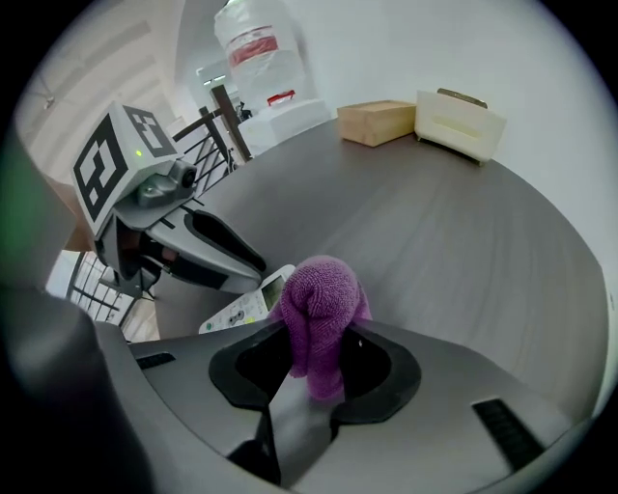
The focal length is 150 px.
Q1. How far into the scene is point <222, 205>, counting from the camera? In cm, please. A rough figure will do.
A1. 28 cm.

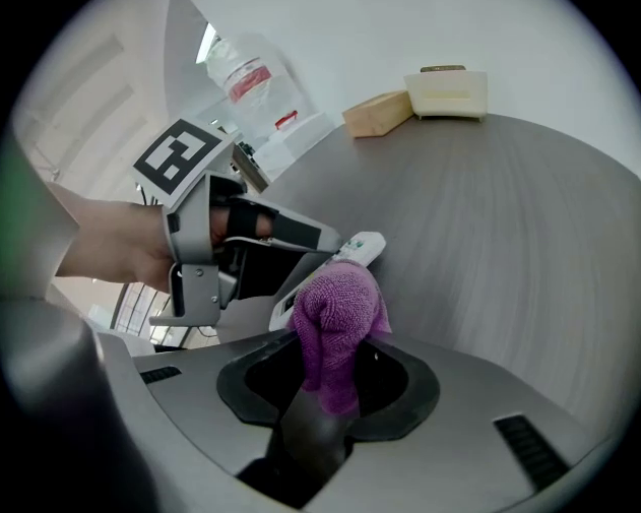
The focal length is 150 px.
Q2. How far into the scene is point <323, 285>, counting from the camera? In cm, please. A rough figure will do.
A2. 8 cm.

